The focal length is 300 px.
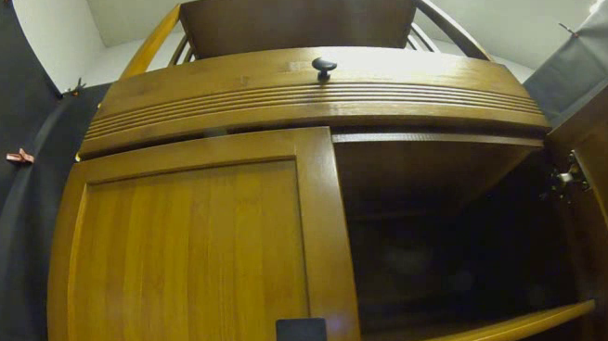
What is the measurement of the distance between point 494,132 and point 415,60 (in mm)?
143

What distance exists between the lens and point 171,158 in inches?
10.18

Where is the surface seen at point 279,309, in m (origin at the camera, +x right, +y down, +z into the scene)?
(-0.017, 0.110, 0.186)

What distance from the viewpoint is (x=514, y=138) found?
292 millimetres

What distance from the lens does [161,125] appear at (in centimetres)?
28.6

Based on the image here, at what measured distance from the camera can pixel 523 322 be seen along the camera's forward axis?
0.640ft

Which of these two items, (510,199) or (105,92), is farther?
(105,92)

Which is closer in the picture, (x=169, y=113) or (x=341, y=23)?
(x=169, y=113)

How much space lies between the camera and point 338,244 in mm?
212

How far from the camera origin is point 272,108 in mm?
291

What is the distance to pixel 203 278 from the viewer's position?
20.0 centimetres

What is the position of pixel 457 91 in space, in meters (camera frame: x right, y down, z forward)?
(0.179, -0.116, 0.312)

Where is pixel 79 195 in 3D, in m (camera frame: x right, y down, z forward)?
(-0.228, 0.015, 0.240)

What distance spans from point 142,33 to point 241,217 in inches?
91.35

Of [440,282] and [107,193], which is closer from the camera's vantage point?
[107,193]

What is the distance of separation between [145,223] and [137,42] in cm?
225.8

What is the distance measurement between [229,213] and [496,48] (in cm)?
255.6

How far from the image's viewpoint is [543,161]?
0.295 metres

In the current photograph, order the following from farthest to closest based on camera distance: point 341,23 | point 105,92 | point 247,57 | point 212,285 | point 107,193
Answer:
point 105,92 → point 341,23 → point 247,57 → point 107,193 → point 212,285

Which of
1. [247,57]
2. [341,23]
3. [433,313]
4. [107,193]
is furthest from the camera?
[341,23]

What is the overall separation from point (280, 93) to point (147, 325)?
10.93 inches

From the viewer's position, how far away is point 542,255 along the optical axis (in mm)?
287

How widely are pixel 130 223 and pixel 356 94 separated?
0.262 metres
